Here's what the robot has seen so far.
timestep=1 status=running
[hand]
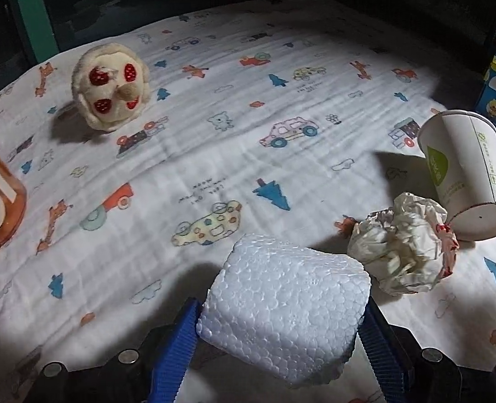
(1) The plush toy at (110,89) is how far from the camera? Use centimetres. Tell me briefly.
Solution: It's 21.4 centimeters away.
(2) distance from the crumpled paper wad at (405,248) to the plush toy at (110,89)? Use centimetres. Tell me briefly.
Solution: Approximately 25.4 centimeters.
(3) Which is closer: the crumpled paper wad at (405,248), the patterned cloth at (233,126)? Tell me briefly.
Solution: The crumpled paper wad is closer.
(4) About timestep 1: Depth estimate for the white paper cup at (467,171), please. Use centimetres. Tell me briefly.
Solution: Roughly 14.1 centimeters.
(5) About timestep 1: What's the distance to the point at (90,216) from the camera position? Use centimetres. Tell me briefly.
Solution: Roughly 18.5 centimeters from the viewpoint.
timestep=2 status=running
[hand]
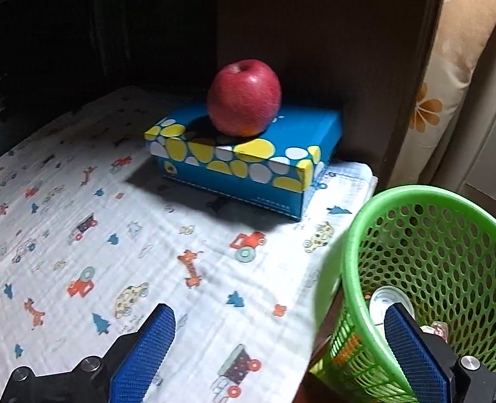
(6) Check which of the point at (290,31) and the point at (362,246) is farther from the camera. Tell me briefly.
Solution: The more distant is the point at (290,31).
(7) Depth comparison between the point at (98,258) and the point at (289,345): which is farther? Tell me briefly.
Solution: That's the point at (98,258).
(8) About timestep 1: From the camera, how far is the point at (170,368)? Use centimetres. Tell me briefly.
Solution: 7.6 centimeters, roughly.
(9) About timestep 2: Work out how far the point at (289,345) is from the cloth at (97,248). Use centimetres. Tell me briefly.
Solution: Straight line: 26.2 centimeters.
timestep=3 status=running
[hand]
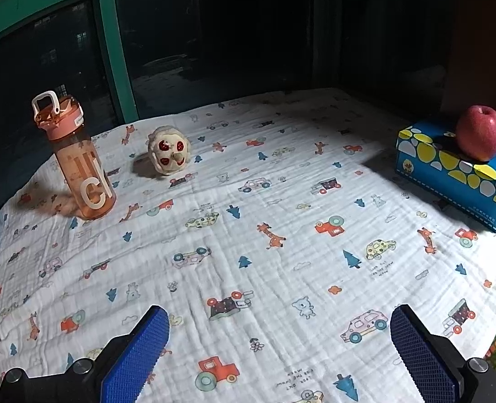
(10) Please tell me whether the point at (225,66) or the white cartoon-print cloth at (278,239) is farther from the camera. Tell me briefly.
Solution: The point at (225,66) is the more distant one.
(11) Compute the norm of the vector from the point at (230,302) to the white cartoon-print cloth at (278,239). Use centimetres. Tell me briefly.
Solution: Best guess: 11.0 centimeters.
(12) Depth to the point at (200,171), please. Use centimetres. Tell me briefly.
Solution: Roughly 52.0 centimeters.
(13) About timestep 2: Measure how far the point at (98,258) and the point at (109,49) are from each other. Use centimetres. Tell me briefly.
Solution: Just about 65.4 centimeters.
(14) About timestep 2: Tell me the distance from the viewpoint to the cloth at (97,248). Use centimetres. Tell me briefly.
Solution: Looks like 32.1 centimeters.
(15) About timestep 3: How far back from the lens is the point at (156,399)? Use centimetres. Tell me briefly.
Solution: Maybe 21.3 centimeters.
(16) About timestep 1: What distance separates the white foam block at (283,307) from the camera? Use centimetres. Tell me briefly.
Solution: 10.0 centimeters from the camera.
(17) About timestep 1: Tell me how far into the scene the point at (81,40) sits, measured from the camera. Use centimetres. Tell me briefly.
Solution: I'd estimate 33.3 centimeters.
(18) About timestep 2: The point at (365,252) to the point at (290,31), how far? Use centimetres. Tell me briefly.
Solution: About 31.4 centimeters apart.
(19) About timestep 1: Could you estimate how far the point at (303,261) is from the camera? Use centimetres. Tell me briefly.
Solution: Looks like 11.3 centimeters.
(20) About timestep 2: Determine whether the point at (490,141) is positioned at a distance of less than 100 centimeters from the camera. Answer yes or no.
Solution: yes
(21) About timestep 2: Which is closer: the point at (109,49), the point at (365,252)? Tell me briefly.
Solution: Pretty sure it's the point at (365,252).
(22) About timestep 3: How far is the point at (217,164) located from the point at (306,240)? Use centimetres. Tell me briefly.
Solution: Roughly 25.2 centimeters.
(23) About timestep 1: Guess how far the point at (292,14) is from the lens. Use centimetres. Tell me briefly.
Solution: Its depth is about 45.3 centimeters.
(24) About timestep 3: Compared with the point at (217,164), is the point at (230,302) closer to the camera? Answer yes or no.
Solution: yes
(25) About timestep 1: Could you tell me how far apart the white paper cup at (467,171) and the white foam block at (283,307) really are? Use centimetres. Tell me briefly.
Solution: ~14.9 centimeters
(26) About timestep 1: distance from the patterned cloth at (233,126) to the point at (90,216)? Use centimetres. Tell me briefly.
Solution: Straight line: 14.2 centimeters.
